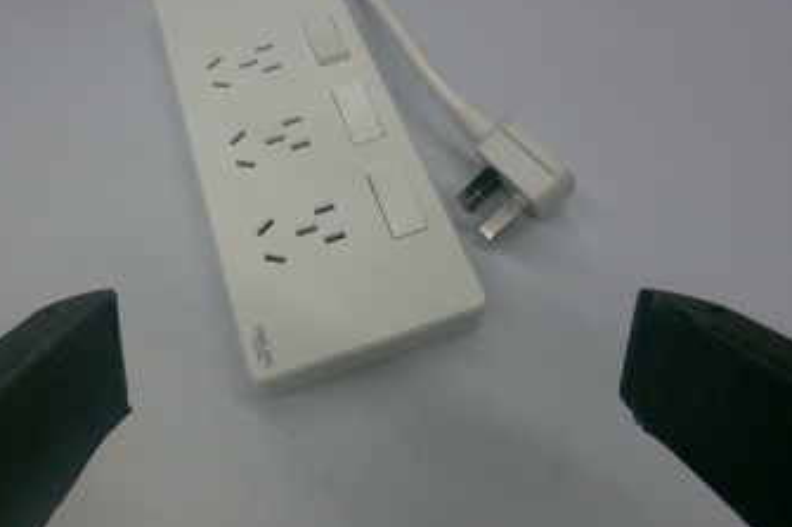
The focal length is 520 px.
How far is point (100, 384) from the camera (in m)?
0.084
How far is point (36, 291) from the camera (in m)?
0.221
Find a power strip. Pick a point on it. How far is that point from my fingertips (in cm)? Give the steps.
Where the fingertips would meet: at (363, 303), depth ≈ 11.2 cm
Power strip: at (320, 192), depth ≈ 19.8 cm
Ahead = object depth - fingertip depth = 19.8 - 11.2 = 8.6 cm
Right of the fingertips ≈ -1.0 cm
Down from the fingertips ≈ -3.8 cm
Straight-line distance = √(ahead² + right² + down²) = √(8.6² + (-1.0)² + (-3.8)²) = 9.5 cm
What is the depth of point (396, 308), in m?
0.177
